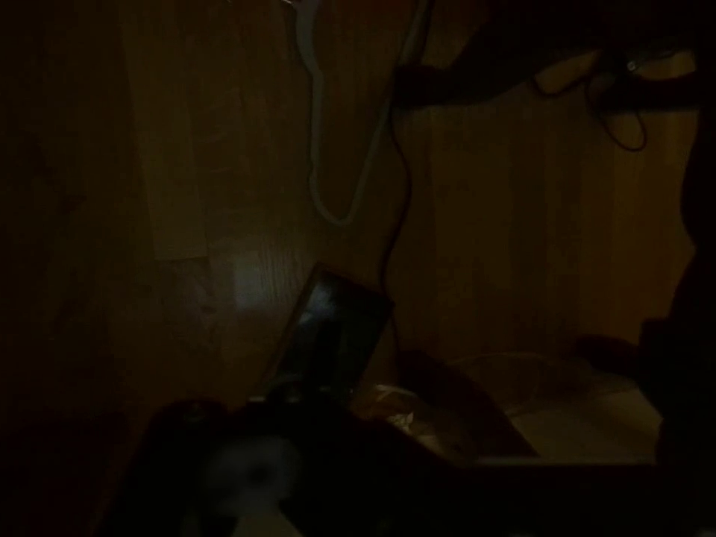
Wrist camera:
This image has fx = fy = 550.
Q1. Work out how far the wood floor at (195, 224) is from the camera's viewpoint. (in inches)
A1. About 25.7 in

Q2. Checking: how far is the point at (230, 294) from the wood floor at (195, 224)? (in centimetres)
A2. About 9.3 cm

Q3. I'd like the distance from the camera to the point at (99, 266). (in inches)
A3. About 25.0 in

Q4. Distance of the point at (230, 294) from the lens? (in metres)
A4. About 0.677 m

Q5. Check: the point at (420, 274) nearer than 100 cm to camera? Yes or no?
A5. Yes

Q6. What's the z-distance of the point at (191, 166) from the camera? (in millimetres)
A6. About 642 mm

